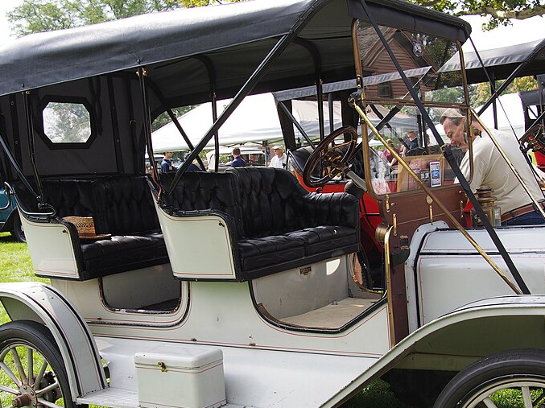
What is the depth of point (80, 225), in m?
3.955
